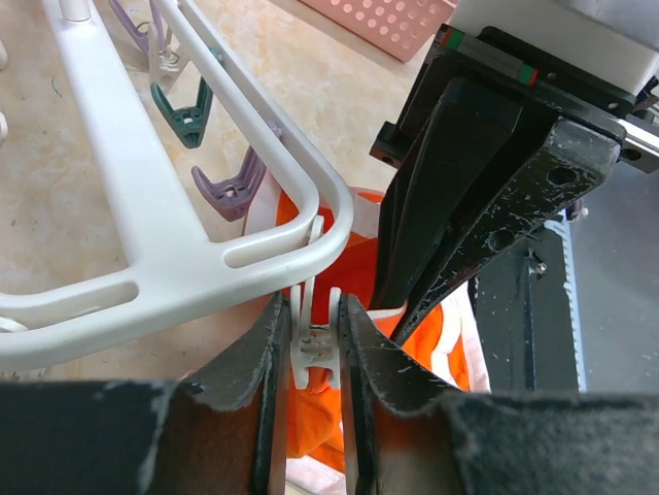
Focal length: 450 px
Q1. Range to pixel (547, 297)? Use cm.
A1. The camera is 43.6 cm from pixel (547, 297).

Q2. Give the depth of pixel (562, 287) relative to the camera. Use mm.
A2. The depth is 452 mm.

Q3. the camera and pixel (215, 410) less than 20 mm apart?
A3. no

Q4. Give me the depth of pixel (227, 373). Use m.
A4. Roughly 0.082 m.

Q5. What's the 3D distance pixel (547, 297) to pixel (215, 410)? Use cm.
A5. Roughly 44.9 cm in a straight line.

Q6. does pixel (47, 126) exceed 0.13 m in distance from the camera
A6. yes

